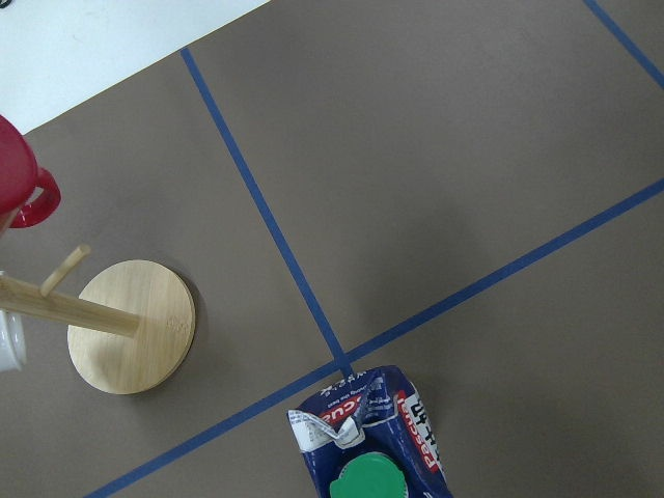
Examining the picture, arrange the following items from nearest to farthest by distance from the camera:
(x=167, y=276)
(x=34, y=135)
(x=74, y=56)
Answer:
(x=167, y=276)
(x=34, y=135)
(x=74, y=56)

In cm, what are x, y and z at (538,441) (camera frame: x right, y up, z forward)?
(17.0, -15.6, 39.7)

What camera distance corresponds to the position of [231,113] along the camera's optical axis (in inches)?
20.73

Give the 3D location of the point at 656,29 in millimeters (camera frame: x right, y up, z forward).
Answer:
(325, 224, 481)

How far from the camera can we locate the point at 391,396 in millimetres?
236

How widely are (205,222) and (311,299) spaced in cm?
13.9

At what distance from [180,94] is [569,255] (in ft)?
1.44

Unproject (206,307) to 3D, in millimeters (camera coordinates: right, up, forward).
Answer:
(-122, -54, 470)

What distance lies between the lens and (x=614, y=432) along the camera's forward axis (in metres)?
0.39

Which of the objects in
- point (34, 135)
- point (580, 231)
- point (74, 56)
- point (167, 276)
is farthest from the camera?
point (74, 56)

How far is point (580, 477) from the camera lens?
0.39 m

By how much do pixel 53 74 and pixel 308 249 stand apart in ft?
1.47

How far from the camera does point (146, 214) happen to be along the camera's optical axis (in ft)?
1.67

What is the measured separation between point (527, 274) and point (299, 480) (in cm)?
27.1

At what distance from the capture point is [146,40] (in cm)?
62.8

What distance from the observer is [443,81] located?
50.0 cm

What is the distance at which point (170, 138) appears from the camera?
1.736 ft

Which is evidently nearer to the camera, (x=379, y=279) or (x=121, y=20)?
(x=379, y=279)

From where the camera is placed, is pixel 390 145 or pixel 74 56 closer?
pixel 390 145

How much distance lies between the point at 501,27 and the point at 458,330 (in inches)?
12.70

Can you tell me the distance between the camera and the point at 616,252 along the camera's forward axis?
42.8 cm

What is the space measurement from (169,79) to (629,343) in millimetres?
536
